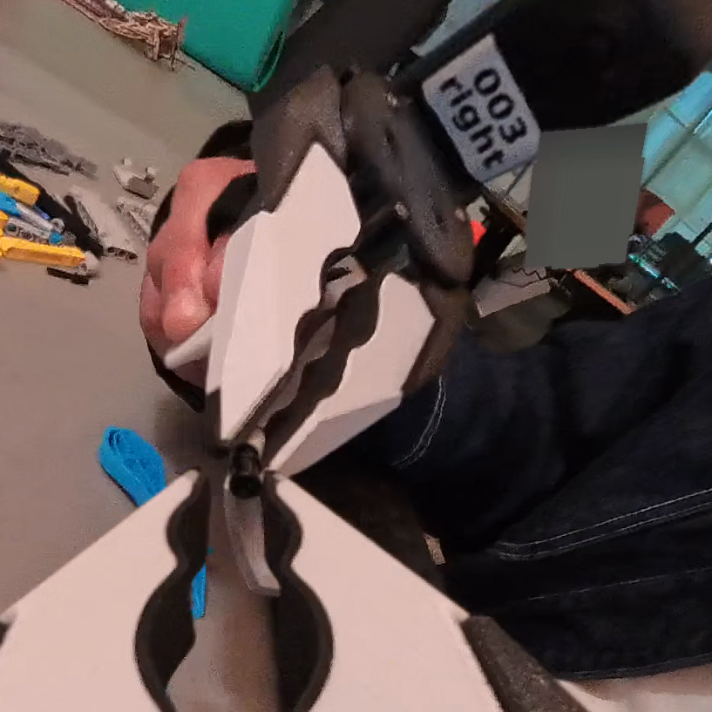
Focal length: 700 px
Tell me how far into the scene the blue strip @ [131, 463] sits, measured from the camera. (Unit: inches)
around 11.1in
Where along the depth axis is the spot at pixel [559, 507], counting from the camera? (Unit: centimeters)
around 38.1cm
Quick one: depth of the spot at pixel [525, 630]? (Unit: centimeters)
around 39.3cm
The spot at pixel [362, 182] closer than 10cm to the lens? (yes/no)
no
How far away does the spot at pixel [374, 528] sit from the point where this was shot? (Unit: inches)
around 13.5in
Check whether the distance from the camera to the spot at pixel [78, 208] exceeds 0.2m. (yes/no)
yes
